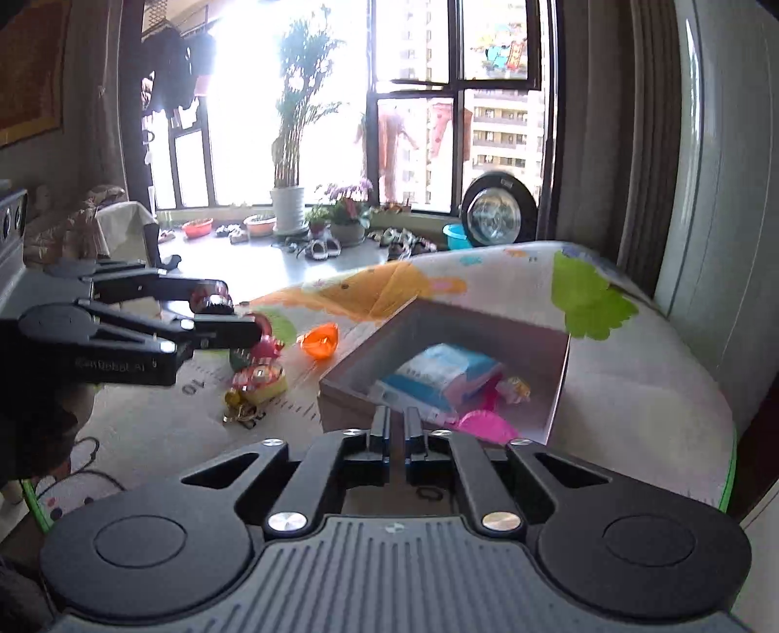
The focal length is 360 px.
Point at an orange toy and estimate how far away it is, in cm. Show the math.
Position in the image: (319, 344)
Opposite edges: (305, 352), (338, 336)
Size in pixels = sqrt((338 - 305)^2 + (352 - 336)^2) = 37 px
Actual size ≈ 4.8 cm
Depth = focal length * actual size / size in pixels = 360 * 4.8 / 37 = 46.7 cm
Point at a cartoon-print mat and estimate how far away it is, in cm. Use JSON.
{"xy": [633, 389], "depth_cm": 36.4}
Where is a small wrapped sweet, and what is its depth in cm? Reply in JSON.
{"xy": [513, 389], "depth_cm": 36.6}
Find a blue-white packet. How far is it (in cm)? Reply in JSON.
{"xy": [438, 374], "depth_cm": 35.6}
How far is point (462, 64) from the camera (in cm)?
207.3
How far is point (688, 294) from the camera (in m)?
0.481
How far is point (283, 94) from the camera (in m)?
2.401
